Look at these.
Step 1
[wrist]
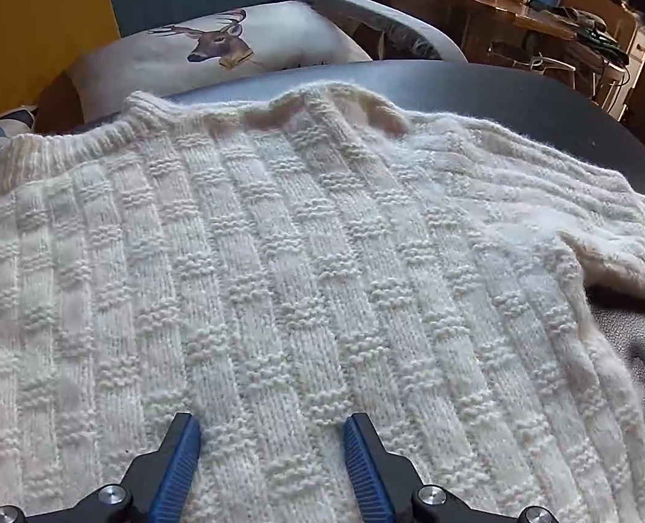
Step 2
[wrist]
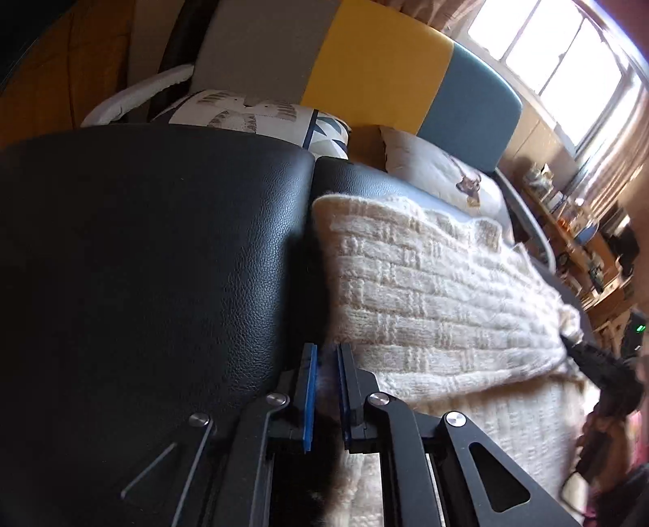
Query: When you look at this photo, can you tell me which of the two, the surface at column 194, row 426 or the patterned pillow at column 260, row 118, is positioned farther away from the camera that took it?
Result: patterned pillow at column 260, row 118
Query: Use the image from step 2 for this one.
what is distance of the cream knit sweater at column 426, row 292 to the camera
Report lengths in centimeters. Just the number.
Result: 15
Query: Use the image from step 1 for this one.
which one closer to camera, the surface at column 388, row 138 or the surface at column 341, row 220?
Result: surface at column 341, row 220
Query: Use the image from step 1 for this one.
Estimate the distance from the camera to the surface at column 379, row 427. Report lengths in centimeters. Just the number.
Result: 11
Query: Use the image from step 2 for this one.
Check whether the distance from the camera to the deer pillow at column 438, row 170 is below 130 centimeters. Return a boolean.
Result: true
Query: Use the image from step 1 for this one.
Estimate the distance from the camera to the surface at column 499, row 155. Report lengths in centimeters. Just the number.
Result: 22
